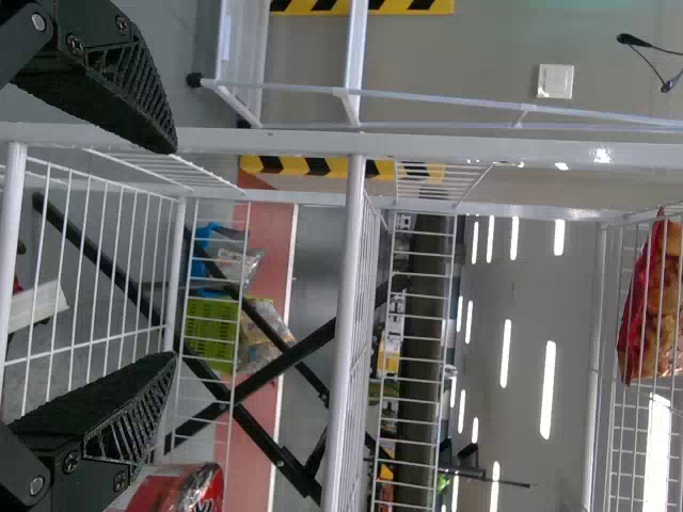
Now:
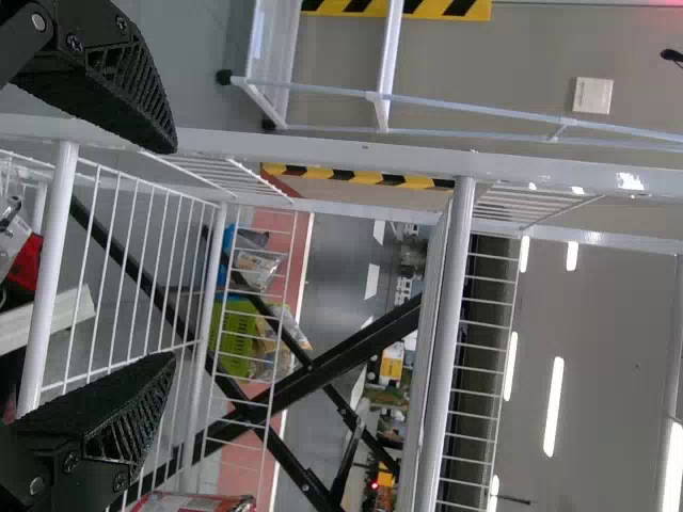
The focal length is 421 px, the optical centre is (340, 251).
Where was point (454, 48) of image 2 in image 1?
[420, 41]
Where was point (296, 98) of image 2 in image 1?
[268, 98]
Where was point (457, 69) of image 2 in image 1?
[424, 62]
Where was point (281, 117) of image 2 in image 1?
[255, 117]
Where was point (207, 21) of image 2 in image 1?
[174, 27]
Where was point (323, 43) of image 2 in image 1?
[293, 42]
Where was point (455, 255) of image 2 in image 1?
[349, 225]
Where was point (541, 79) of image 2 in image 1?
[505, 68]
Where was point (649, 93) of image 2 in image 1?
[608, 77]
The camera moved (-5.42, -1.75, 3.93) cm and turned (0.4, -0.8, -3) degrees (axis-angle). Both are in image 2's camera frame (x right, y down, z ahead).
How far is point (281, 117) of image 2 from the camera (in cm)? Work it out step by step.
Same point in image 1: (255, 117)
Lens distortion: small
Without the rotation = (255, 117) rotated by (-0.4, 0.8, 3) degrees = (268, 116)
Shift in x = 268 − 281 = -13 px
Pixels from centre = 268 − 340 = -72 px
Depth = (focal length × move right − pixels from centre × move ahead) / shift = (421 × (-5.42) − (-72) × 3.93) / (-13) = (-2281.82 − (-282.96)) / (-13) = -1998.86 / (-13) = 153.8 cm
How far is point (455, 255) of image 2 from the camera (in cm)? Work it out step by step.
Same point in image 1: (349, 225)
Lens distortion: small
Without the rotation = (349, 225) rotated by (-0.4, 0.8, 3) degrees = (356, 229)
Shift in x = 356 − 455 = -99 px
Pixels from centre = 356 − 340 = 16 px
Depth = (focal length × move right − pixels from centre × move ahead) / shift = (421 × (-5.42) − 16 × 3.93) / (-99) = (-2281.82 − 62.88) / (-99) = -2344.7 / (-99) = 23.7 cm
